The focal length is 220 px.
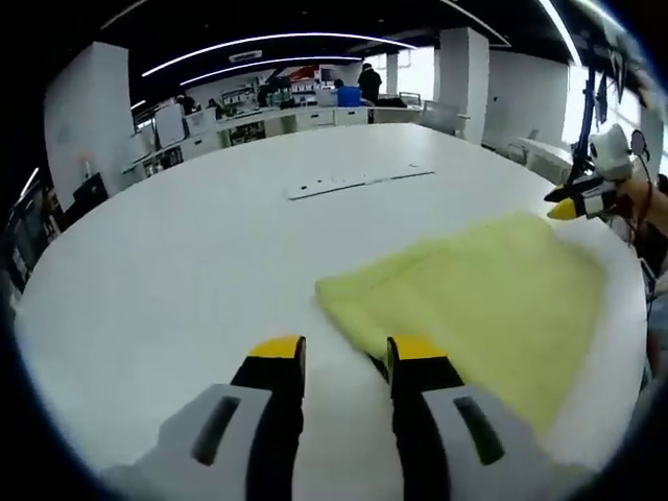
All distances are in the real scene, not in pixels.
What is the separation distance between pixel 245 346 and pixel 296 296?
0.203 ft

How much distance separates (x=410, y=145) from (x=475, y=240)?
1.489 ft

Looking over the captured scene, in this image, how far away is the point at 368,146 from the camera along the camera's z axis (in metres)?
0.56

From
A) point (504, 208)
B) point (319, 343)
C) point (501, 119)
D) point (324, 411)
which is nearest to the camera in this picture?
point (324, 411)

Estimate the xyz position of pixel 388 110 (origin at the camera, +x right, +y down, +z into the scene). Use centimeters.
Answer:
(56.1, -171.0, 234.7)

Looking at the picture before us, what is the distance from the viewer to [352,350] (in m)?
0.15

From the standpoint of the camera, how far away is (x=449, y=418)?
0.04 m

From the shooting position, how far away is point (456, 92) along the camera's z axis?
2.93 meters

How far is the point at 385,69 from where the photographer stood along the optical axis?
442.7 centimetres

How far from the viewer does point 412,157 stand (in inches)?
18.96

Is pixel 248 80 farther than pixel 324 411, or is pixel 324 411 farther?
pixel 248 80

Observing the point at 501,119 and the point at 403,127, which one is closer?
the point at 403,127

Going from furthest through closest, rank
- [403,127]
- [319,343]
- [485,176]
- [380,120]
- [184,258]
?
[380,120] > [403,127] > [485,176] > [184,258] > [319,343]

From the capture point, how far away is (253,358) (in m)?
0.08

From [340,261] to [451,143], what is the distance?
0.68 metres

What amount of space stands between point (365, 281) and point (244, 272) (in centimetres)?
12.1

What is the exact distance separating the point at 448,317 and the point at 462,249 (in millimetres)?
95

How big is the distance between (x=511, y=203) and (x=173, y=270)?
543 millimetres

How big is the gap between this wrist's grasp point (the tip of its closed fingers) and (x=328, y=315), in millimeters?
46

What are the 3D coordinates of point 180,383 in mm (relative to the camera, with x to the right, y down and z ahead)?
(-129, 108, 112)

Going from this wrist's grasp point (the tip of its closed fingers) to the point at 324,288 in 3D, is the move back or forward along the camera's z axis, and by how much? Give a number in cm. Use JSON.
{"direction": "forward", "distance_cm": 6.0}

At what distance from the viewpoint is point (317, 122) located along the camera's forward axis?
77.29 inches

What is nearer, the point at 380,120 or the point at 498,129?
the point at 380,120

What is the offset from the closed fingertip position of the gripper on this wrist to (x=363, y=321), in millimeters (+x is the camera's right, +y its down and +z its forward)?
(17, 6, 34)

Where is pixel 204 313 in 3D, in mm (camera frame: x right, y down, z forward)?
(-129, 62, 167)

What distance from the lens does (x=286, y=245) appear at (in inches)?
9.39

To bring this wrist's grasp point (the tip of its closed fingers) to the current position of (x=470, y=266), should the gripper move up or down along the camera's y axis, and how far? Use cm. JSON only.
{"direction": "up", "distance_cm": 3.0}
